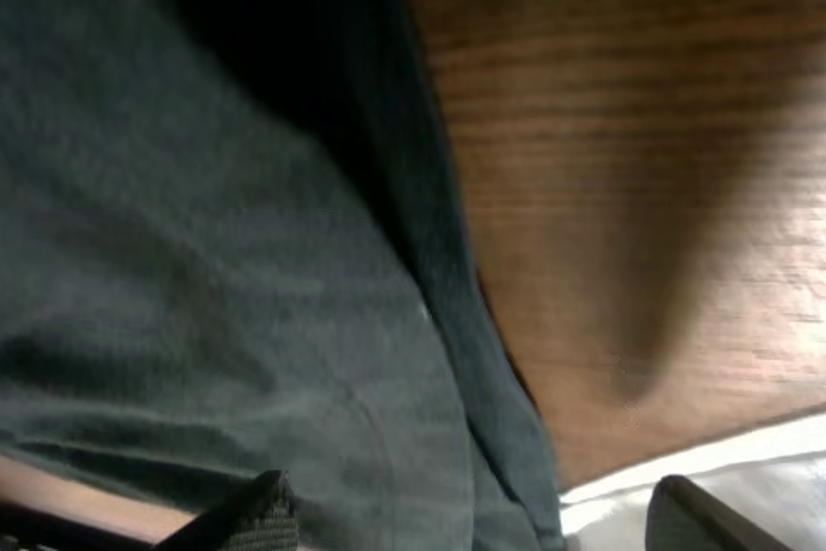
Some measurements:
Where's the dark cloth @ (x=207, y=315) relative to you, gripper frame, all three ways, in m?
0.054 m left / 0.020 m up / 0.029 m forward
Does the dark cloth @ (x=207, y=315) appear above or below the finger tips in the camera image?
above
